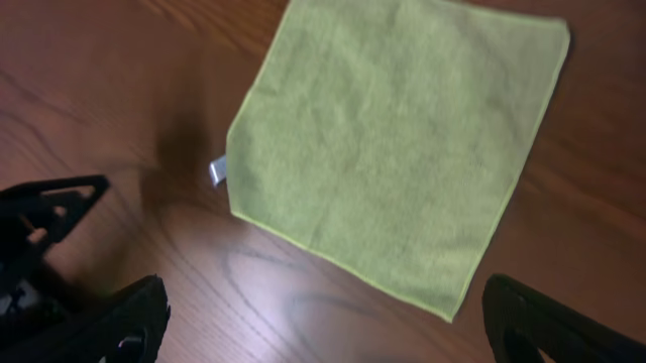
In the real scene, pixel x=482, y=262 and pixel x=322, y=55 are separated by 274 mm, point to point.
Along the camera's viewing axis, pixel x=300, y=78 is 375 mm out.
The real-world distance between pixel x=300, y=78 and pixel x=422, y=191 is approximately 185 mm.
The estimated depth of pixel x=422, y=191 from the camera is 328 mm.
The z-distance from the camera to pixel x=110, y=45 is 454 mm.
